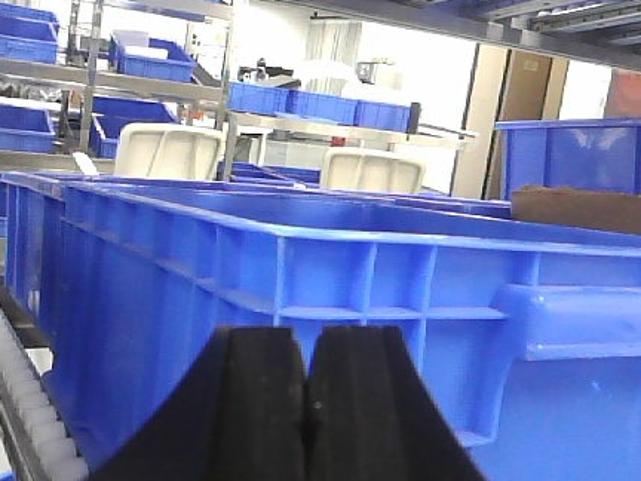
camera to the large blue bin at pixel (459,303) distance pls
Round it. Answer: Around 30 centimetres.
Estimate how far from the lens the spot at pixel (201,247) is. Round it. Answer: Around 31 centimetres.
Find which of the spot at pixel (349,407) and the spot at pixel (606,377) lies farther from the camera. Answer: The spot at pixel (606,377).
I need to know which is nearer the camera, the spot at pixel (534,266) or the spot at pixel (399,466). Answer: The spot at pixel (399,466).
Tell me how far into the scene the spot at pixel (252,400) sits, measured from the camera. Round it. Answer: Around 9 centimetres.
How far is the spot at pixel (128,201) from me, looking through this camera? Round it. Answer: Around 41 centimetres.
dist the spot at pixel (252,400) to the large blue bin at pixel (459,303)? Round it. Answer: Around 21 centimetres.
